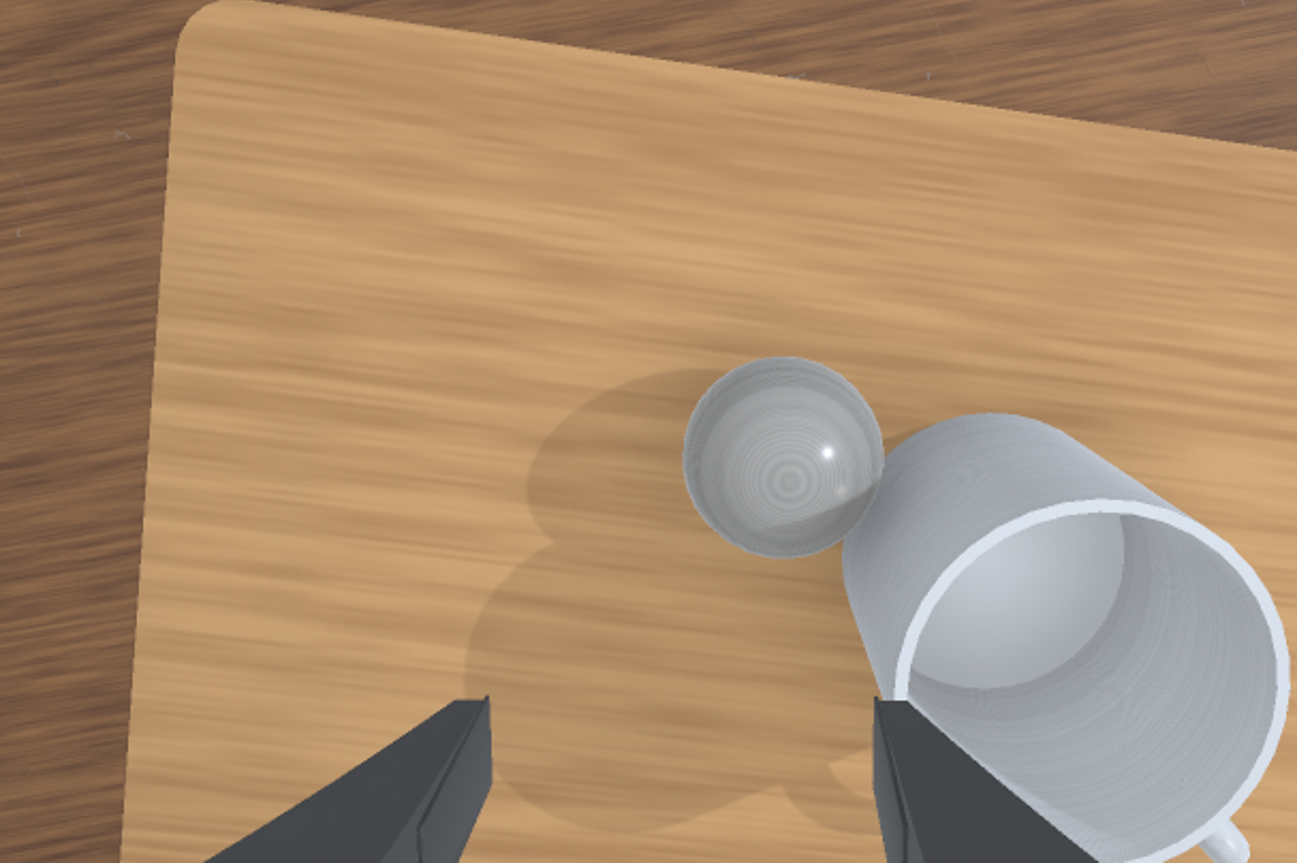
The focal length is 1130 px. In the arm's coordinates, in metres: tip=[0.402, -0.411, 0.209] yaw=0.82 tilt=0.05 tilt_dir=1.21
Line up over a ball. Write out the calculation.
Ball: pixel (783, 458)
Spot straight below the gripper: (695, 464)
Error right in the image ≈ 0.023 m
Error up in the image ≈ 0.005 m
Image right, in the arm's axes = (cos(yaw), sin(yaw)) = (cos(0.82), sin(0.82)) = (0.682, 0.731)
Image up, in the arm's axes = (-sin(yaw), cos(yaw)) = (-0.731, 0.682)
Move = error right · image right + error up · image up = 0.023 · (0.682, 0.731) + 0.005 · (-0.731, 0.682) = (0.012, 0.020) m
New position = tip + move = (0.402, -0.411) + (0.012, 0.020) = (0.414, -0.391) m
Length of the move = √(0.012² + 0.020²) = 0.023 m
Lined up already (within 0.02 m)? 0.023 ≥ 0.02, so no
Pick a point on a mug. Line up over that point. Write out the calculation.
Mug: pixel (1071, 635)
Spot straight below the gripper: (695, 464)
Error right in the image ≈ 0.118 m
Error up in the image ≈ -0.065 m
Image right, in the arm's axes = (cos(yaw), sin(yaw)) = (cos(0.82), sin(0.82)) = (0.682, 0.731)
Image up, in the arm's axes = (-sin(yaw), cos(yaw)) = (-0.731, 0.682)
Move = error right · image right + error up · image up = 0.118 · (0.682, 0.731) + (-0.065) · (-0.731, 0.682) = (0.128, 0.042) m
New position = tip + move = (0.402, -0.411) + (0.128, 0.042) = (0.530, -0.369) m
Length of the move = √(0.128² + 0.042²) = 0.135 m
Lined up already (within 0.02 m)? 0.135 ≥ 0.02, so no
